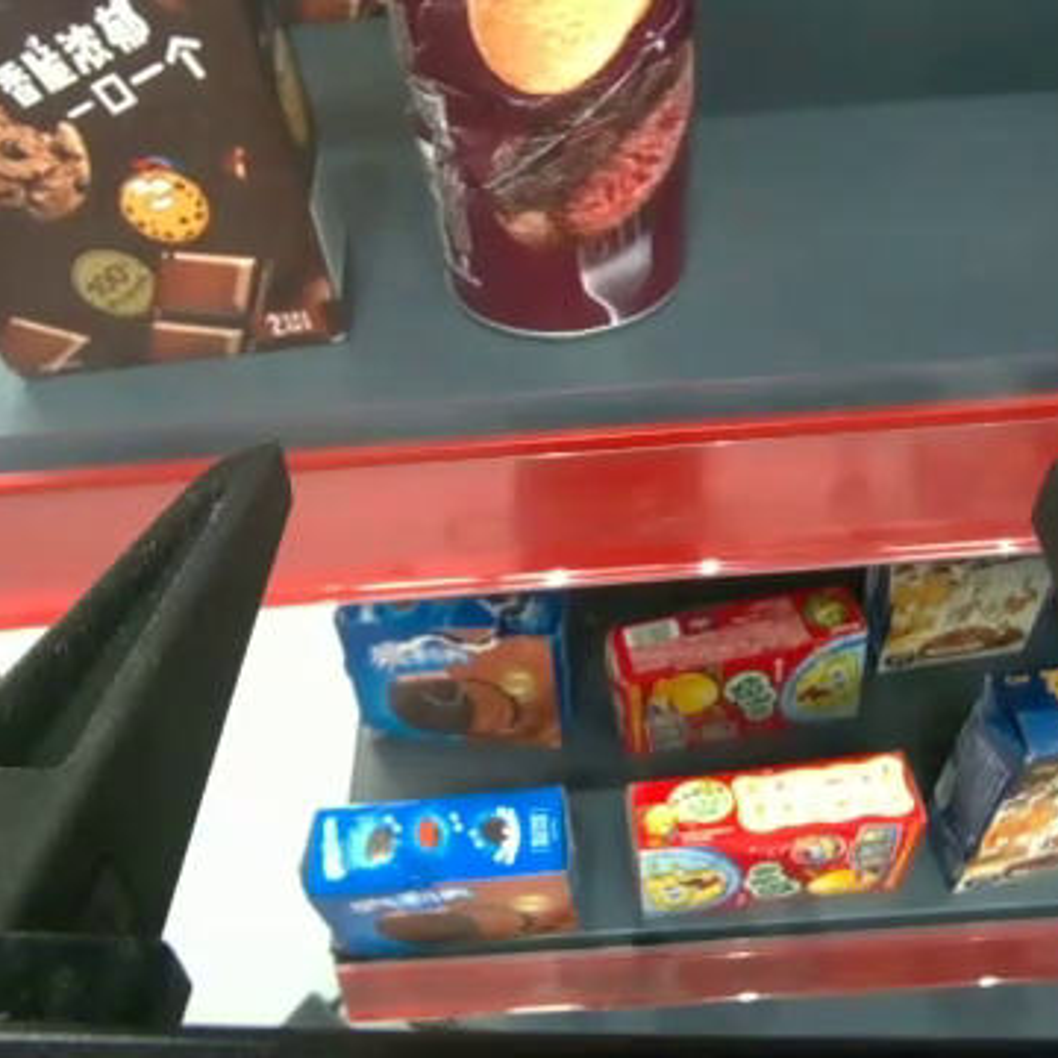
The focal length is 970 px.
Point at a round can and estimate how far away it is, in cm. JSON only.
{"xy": [548, 77], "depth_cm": 20.1}
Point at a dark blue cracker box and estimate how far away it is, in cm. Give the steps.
Position in the image: (439, 871)
Edge pixels: (304, 887), (567, 862)
Size in pixels = sqrt((567 - 304)**2 + (887 - 862)**2) = 264 px
Physical size ~ 13.6 cm
Distance from the camera = focal length * physical size / size in pixels = 970 * 13.6 / 264 = 50.0 cm
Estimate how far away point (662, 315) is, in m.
0.254
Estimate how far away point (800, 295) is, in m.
0.256
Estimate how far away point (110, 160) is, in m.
0.210
